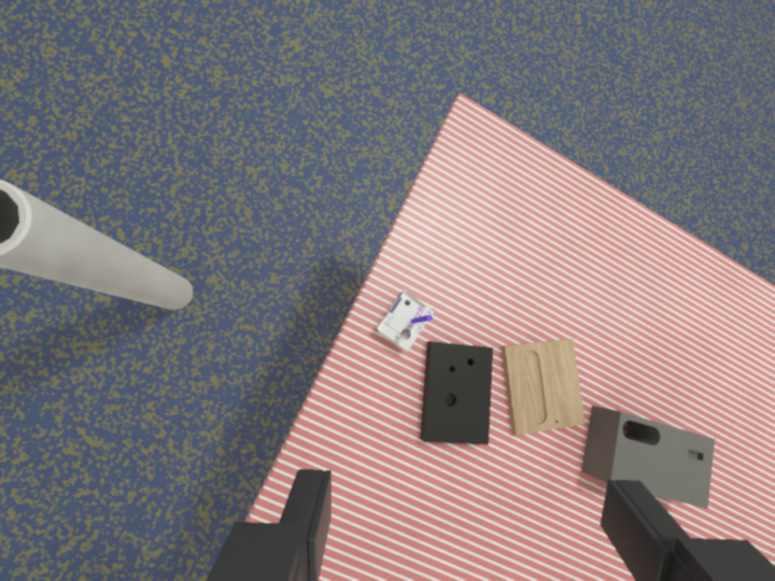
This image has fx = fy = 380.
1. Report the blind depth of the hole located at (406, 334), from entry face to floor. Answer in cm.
1
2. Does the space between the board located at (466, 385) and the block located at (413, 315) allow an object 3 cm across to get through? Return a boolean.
false
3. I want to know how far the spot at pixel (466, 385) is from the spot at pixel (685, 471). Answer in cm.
32
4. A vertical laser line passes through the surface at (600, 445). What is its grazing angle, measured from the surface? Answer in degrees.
0
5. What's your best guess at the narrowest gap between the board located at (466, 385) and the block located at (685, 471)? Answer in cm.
15
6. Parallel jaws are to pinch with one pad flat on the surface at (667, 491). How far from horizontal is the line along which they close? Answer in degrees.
90
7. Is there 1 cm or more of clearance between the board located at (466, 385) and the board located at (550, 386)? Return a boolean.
true
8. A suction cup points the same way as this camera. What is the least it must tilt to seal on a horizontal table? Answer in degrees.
15
